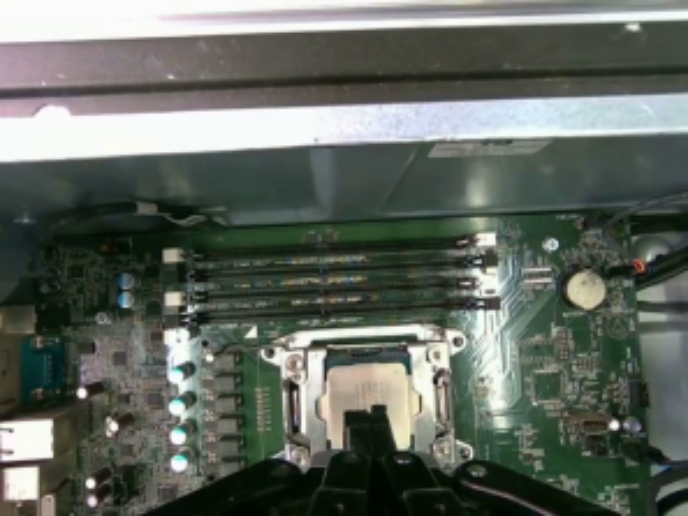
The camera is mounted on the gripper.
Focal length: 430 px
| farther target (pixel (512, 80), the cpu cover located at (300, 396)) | cpu cover located at (300, 396) |
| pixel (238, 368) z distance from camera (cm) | 21.1 |
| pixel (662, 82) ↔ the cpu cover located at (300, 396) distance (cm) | 18.1 |
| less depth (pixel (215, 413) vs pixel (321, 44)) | pixel (321, 44) |
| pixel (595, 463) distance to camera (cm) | 21.5 |
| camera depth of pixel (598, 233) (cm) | 22.1 |
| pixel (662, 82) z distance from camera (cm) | 7.0 |
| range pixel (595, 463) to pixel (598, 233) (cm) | 11.8 |
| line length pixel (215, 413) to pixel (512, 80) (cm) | 19.6 |
